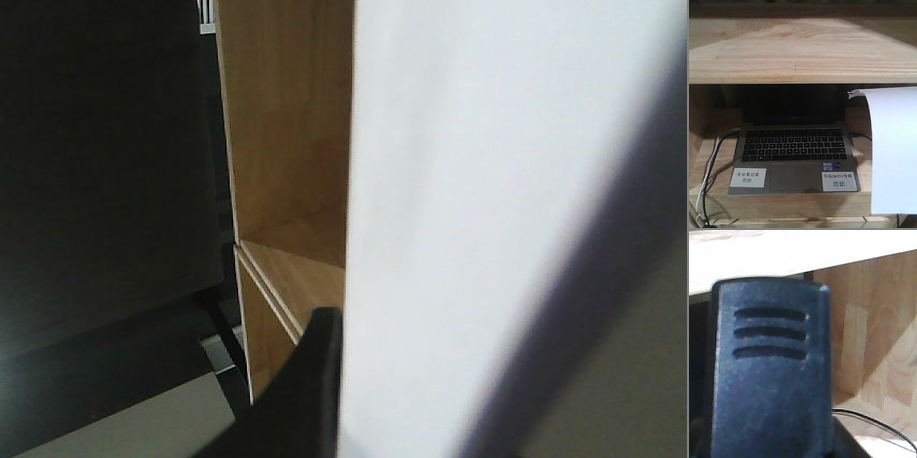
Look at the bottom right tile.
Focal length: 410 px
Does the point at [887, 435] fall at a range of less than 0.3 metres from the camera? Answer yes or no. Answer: no
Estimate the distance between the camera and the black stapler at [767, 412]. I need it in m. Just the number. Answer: 0.10
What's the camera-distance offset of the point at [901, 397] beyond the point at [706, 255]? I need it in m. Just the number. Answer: 0.38
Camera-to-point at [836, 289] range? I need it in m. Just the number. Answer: 0.77
